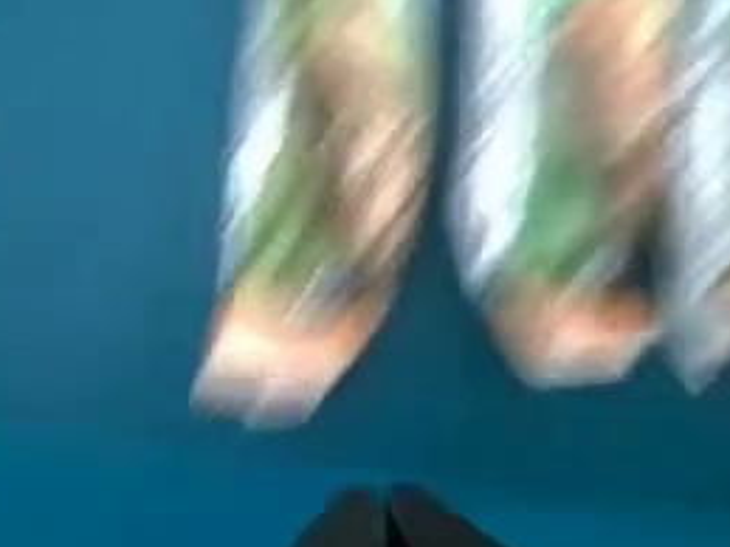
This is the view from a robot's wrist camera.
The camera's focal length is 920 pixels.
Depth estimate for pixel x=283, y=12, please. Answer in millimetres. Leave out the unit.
183
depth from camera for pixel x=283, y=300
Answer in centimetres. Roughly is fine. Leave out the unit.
18
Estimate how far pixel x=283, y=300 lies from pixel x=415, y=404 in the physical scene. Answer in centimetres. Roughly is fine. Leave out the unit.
4
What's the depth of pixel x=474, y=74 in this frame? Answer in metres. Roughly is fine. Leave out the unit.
0.18
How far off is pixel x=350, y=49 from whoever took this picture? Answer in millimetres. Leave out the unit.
182
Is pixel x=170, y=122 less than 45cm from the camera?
Yes.
